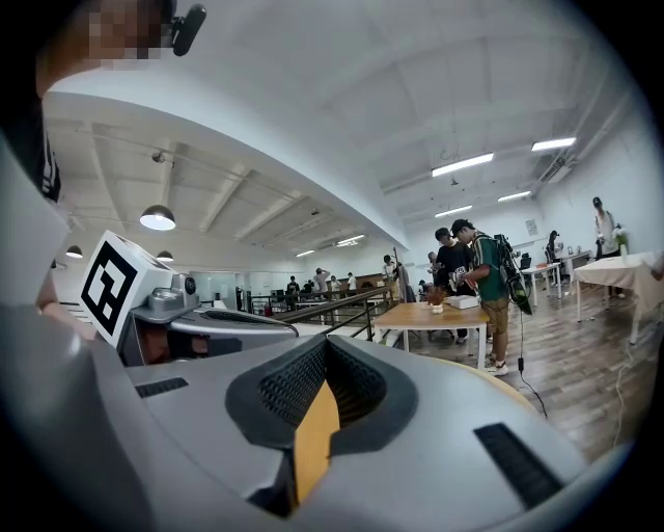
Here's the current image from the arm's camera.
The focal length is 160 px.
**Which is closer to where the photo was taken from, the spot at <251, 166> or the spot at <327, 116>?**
the spot at <251, 166>

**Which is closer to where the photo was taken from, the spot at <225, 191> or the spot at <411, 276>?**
the spot at <225, 191>

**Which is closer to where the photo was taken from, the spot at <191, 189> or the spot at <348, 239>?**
the spot at <191, 189>

